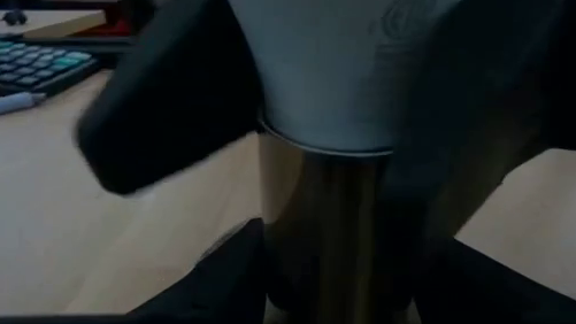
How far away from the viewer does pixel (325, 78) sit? I'd estimate 6.3 centimetres.
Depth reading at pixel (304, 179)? About 7.2 centimetres from the camera.
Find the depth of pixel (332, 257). About 7.9 centimetres.
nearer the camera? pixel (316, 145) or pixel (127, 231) Pixel (316, 145), by the look of it.
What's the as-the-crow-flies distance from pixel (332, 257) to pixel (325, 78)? They're about 3.8 centimetres apart.
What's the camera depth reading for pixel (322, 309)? Around 8.7 centimetres.
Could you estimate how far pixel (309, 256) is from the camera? Around 8.0 centimetres.
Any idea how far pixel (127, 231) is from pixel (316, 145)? My estimate is 13.3 centimetres.
